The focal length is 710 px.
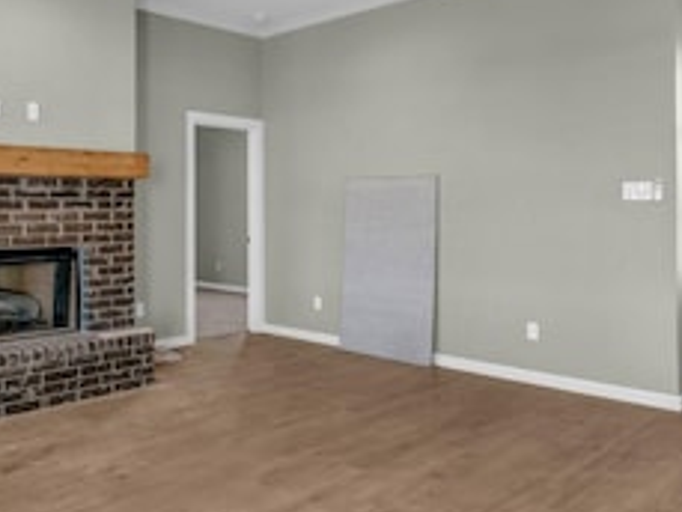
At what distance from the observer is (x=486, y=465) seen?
11.9 ft

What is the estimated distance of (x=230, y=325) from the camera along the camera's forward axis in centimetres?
710

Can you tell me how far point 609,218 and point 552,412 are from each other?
1317 millimetres

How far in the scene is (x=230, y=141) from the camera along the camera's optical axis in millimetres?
9849

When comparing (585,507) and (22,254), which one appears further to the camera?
(22,254)

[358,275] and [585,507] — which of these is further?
[358,275]

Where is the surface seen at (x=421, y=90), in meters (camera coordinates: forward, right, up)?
(5.77, 0.56, 1.33)

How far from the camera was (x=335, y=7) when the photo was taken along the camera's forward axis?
614 centimetres

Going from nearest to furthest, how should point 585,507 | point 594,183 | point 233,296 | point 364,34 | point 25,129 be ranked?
point 585,507 → point 25,129 → point 594,183 → point 364,34 → point 233,296

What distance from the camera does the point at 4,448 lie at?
3.38 m

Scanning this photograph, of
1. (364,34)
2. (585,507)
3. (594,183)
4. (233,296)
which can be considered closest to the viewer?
(585,507)

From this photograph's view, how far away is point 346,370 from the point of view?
5427 millimetres

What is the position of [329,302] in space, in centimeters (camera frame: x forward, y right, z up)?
(643, -18, -39)

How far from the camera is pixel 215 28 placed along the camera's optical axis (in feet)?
20.7

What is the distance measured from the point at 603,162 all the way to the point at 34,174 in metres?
3.69

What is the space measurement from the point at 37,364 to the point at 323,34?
3.90m

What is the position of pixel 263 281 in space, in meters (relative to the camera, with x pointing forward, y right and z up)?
(6.89, -0.82, -0.23)

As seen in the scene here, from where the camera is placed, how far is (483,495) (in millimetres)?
3255

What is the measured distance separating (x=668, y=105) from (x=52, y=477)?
13.5ft

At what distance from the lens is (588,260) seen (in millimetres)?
5085

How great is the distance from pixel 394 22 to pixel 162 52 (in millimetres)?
1964

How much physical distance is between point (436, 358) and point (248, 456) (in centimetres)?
251

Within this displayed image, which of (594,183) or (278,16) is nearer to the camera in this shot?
(594,183)
